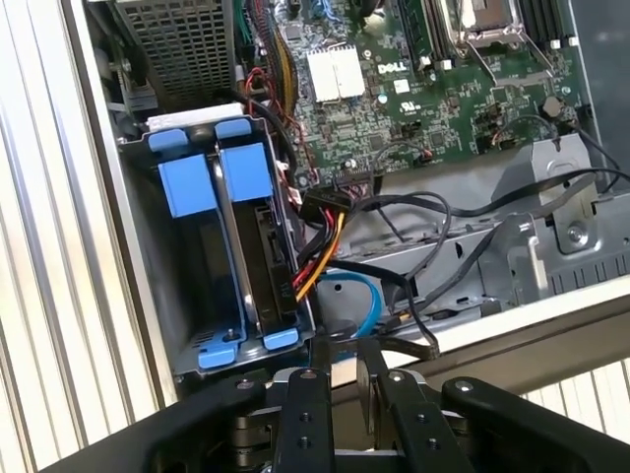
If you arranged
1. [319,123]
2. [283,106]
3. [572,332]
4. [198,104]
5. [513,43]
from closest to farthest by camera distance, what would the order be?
[572,332]
[283,106]
[198,104]
[319,123]
[513,43]

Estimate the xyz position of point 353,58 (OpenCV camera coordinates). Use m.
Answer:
(0.033, -0.159, 0.339)

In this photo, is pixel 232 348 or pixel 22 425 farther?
pixel 22 425

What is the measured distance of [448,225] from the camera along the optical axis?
0.268m

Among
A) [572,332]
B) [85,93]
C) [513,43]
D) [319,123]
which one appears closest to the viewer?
[85,93]

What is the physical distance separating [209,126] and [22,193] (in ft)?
0.755

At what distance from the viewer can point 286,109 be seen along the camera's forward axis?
0.906ft

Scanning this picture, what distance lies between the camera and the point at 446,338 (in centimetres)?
19.3

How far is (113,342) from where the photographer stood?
0.328 m

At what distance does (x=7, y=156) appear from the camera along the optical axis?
0.316 meters

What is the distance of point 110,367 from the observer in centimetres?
32.7

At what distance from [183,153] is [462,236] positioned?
0.626 feet

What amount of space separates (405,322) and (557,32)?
33.0 centimetres

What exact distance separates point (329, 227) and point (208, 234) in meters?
0.175

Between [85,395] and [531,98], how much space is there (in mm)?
487

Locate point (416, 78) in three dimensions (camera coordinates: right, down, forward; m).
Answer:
(0.092, -0.149, 0.354)

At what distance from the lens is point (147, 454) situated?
0.080 meters

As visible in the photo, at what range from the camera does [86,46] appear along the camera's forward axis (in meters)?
0.166

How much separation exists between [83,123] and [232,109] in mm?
212

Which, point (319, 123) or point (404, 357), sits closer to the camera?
point (404, 357)

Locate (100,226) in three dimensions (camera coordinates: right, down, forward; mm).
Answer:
(-182, -13, 328)

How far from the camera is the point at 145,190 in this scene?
211mm

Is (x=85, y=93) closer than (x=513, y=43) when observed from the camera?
Yes
